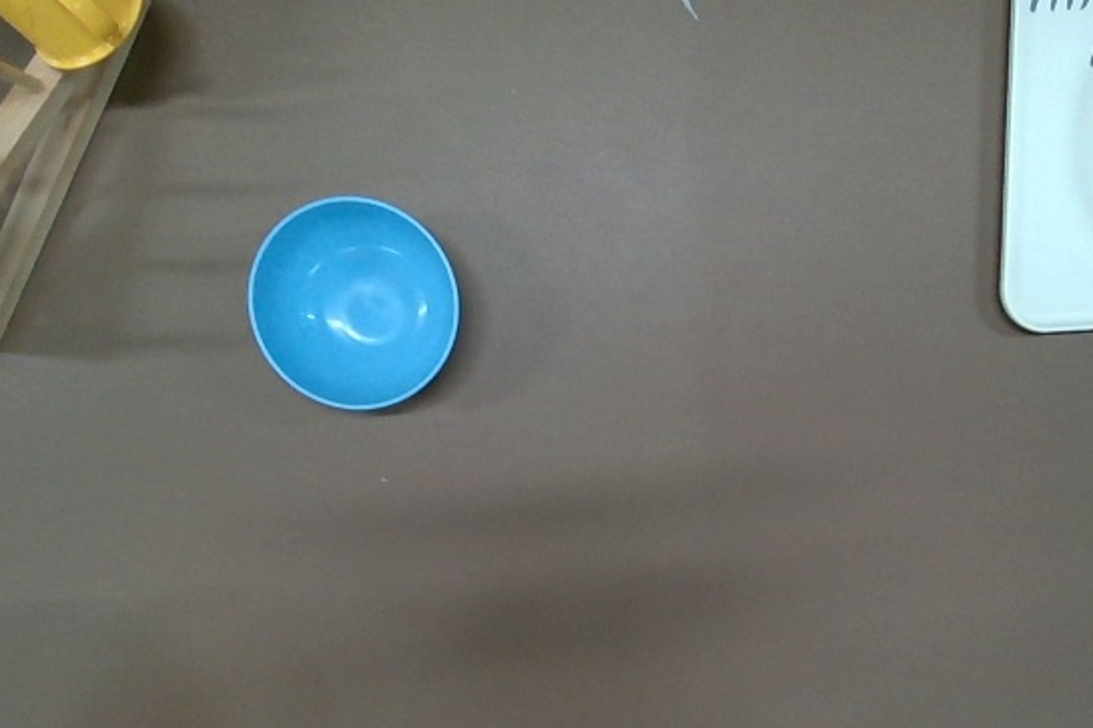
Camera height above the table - 565 mm
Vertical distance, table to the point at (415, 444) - 0 mm
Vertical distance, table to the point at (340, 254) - 18 mm
